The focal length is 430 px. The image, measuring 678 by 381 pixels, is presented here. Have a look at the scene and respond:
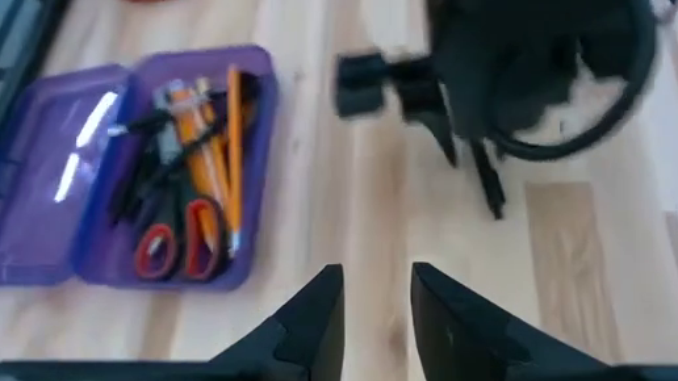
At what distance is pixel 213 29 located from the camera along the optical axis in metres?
0.455

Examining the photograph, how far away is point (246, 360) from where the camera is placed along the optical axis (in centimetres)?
5.9

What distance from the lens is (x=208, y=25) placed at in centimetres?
45.9

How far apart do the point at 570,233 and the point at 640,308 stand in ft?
0.206

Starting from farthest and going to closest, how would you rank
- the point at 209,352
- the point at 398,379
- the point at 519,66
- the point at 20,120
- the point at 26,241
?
1. the point at 20,120
2. the point at 26,241
3. the point at 209,352
4. the point at 398,379
5. the point at 519,66

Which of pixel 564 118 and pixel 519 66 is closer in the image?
pixel 519 66

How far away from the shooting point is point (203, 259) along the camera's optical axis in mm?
321

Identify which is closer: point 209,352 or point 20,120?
point 209,352

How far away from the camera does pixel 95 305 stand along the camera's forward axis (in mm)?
340

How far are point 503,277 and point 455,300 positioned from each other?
0.767 ft

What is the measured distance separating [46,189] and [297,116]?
0.247 metres

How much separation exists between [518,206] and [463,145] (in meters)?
0.066

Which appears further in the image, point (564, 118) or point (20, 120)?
point (20, 120)

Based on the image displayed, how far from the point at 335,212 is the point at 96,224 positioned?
197 mm

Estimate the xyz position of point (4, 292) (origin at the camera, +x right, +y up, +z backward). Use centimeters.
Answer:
(-28.8, -8.8, -36.1)

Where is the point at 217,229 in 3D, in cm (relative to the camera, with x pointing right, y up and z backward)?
(-9.2, -3.0, -32.1)

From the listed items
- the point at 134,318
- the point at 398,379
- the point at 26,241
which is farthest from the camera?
the point at 26,241

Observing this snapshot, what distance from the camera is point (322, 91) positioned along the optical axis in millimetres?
393

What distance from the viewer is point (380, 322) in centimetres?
29.5

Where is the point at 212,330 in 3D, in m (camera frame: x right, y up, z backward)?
(-0.095, -0.105, -0.314)

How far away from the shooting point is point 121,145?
0.378 m

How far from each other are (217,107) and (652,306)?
1.207 feet

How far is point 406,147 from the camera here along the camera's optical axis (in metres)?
0.352
